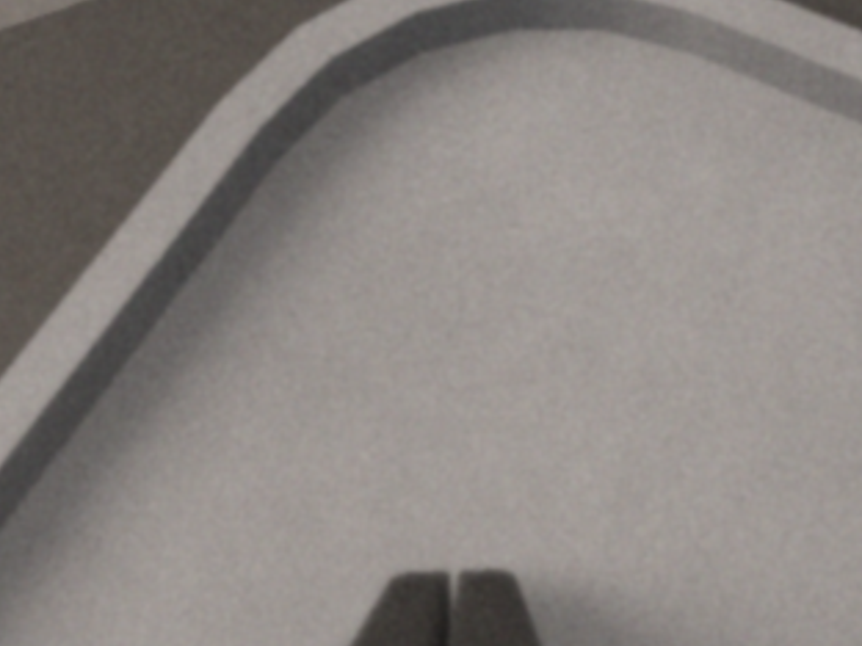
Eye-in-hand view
Which way is the spot at (x=694, y=307) from the gripper, left or right? Tell me briefly.

Hmm, right.

Which gripper-frame move puts the fingers right at the spot at (x=772, y=299)? No need to be exact. Reply in plain English.

Roughly 33 millimeters to the right, 18 millimeters up and 25 millimeters forward.

How far must the end effector move forward until its tips are level with the spot at (x=694, y=307)? No need to be exact. Answer in a sentence.

I'd say 25 millimeters.

